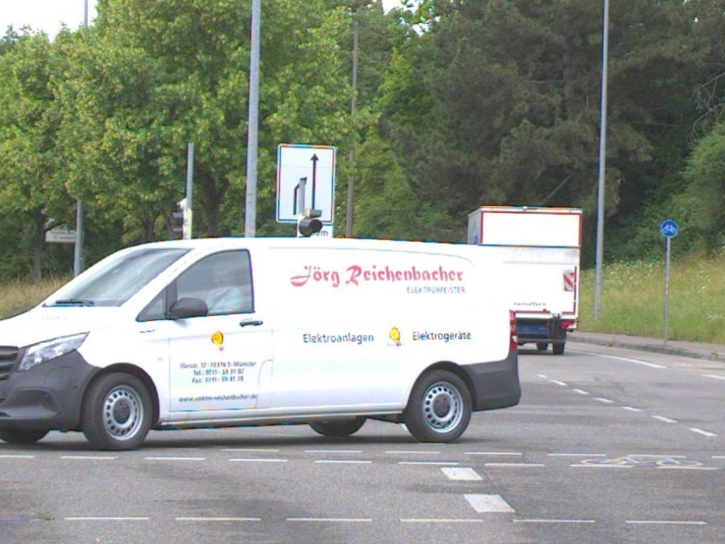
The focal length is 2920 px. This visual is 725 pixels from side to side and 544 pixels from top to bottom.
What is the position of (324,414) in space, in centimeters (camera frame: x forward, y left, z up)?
(2608, 34, -126)

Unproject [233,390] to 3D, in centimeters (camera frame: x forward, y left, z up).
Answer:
(2550, 113, -103)

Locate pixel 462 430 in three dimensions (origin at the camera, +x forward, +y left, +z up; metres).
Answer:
(26.99, -0.93, -1.46)

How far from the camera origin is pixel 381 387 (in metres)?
26.3

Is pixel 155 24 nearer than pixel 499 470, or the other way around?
pixel 499 470

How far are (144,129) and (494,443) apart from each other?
138 feet

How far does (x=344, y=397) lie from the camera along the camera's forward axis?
26095 mm

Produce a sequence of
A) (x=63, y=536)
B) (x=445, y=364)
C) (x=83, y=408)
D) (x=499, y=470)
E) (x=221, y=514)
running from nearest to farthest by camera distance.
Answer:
(x=63, y=536)
(x=221, y=514)
(x=499, y=470)
(x=83, y=408)
(x=445, y=364)

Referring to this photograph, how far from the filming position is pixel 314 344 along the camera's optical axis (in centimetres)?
2590

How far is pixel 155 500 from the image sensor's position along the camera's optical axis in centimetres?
1935

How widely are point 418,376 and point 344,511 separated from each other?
7.99 metres

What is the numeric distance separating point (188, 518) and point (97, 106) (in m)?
60.0

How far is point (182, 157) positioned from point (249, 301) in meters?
43.2

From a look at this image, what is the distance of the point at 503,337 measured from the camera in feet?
88.5

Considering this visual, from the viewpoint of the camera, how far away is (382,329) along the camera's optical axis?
86.3 feet

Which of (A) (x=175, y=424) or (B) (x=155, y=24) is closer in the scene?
(A) (x=175, y=424)

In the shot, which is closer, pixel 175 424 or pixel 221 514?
pixel 221 514

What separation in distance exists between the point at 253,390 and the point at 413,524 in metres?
8.12

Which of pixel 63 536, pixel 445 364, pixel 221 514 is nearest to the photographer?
pixel 63 536

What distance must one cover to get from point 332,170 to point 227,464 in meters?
37.9

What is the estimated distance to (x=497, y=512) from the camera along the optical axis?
733 inches

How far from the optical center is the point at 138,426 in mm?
25025

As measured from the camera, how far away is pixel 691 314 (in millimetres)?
79832
